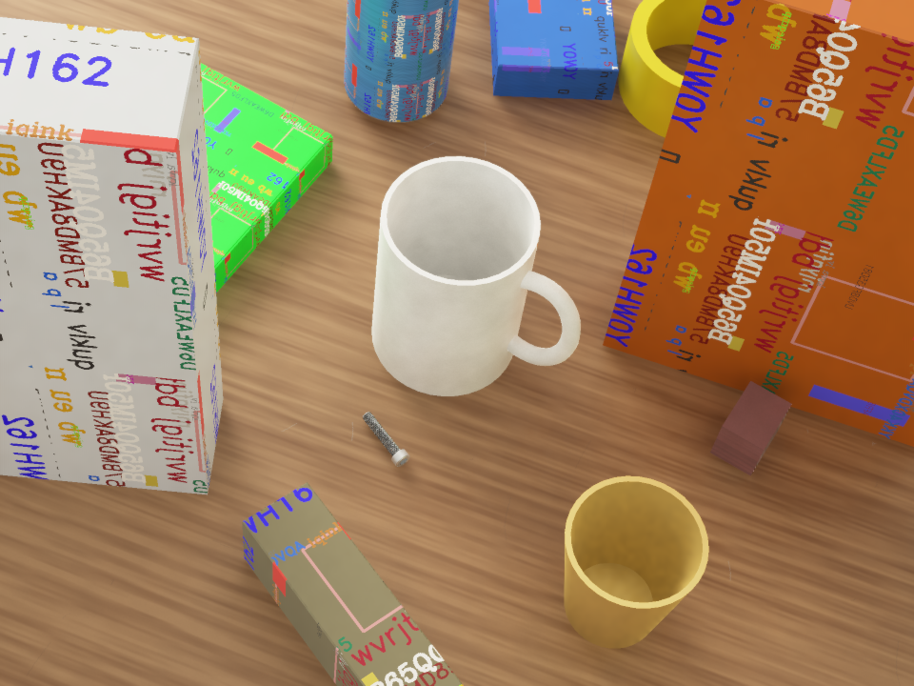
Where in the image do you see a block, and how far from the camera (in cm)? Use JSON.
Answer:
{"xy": [750, 428], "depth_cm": 89.3}

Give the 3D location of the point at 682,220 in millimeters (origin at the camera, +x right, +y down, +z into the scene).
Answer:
(115, -62, 836)

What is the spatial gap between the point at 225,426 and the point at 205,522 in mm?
59

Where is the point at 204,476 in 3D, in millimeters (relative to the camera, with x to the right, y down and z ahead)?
(-133, 70, 858)

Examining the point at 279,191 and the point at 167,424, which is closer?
the point at 167,424

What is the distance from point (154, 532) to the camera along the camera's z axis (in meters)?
0.862

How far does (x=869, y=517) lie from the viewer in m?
0.904

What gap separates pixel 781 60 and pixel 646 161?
0.301 m

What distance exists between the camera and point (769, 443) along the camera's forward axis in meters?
0.916

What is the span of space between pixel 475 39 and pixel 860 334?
0.346 m

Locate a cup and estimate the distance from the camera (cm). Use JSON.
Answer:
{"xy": [629, 558], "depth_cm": 86.5}

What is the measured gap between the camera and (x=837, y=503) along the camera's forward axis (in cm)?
90.7

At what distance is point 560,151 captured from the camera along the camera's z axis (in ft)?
3.360

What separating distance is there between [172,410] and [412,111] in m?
0.298

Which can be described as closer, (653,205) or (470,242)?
(653,205)

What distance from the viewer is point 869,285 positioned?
829 mm

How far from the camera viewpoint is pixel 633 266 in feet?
2.885

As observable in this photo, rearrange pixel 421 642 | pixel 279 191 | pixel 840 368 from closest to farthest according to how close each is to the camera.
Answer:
pixel 421 642
pixel 840 368
pixel 279 191

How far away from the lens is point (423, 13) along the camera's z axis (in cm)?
94.1
